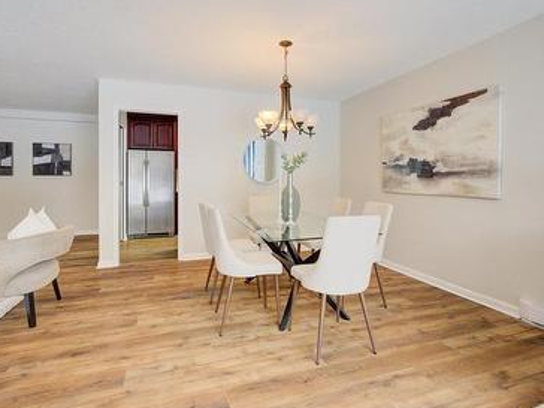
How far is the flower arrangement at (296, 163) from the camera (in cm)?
285.5
